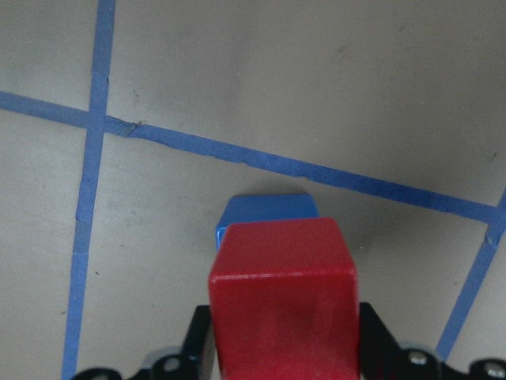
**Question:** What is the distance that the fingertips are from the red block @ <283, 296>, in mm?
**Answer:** 48 millimeters

